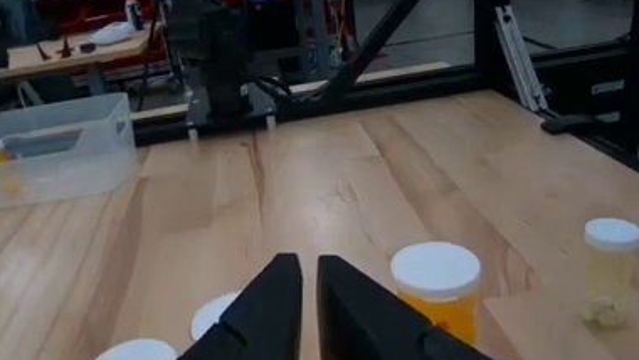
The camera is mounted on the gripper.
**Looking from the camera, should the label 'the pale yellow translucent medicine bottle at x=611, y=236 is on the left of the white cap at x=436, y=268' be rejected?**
yes

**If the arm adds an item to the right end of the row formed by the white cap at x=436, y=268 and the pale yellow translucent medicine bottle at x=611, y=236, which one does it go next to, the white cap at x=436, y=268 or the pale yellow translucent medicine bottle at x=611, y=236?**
the pale yellow translucent medicine bottle

